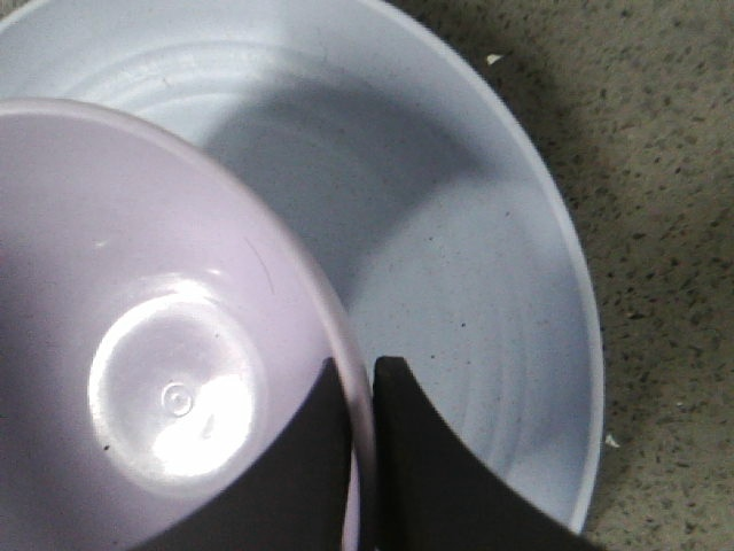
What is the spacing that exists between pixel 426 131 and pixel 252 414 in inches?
3.58

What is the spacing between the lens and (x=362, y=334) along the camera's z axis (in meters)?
0.16

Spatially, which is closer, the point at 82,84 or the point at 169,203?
the point at 169,203

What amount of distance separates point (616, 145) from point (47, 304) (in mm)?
161

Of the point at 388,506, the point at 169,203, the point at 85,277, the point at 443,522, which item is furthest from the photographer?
the point at 85,277

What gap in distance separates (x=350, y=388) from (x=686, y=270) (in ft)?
0.35

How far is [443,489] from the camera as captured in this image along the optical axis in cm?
7.2

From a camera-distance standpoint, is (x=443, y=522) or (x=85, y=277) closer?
(x=443, y=522)

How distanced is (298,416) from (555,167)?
0.11 m

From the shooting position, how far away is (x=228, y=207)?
124 millimetres

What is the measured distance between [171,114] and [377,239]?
74 millimetres

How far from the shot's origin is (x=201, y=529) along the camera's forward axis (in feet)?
0.20

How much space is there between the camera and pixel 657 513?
0.16 m

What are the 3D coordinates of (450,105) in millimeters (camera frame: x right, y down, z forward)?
(20, -39, 143)

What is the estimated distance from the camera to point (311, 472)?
75 millimetres

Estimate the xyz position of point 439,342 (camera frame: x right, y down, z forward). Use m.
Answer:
(0.019, 0.024, 0.160)

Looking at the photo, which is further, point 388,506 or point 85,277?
point 85,277

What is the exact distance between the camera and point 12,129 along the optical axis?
111mm

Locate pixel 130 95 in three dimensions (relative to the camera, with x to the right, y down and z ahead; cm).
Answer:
(-7.3, -5.0, 17.3)

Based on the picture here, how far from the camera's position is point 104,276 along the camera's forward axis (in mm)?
155

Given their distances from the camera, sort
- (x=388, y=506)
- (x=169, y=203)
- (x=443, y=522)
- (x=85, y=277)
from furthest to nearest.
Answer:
1. (x=85, y=277)
2. (x=169, y=203)
3. (x=388, y=506)
4. (x=443, y=522)

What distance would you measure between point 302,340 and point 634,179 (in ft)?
0.33

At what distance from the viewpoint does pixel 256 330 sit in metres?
0.15
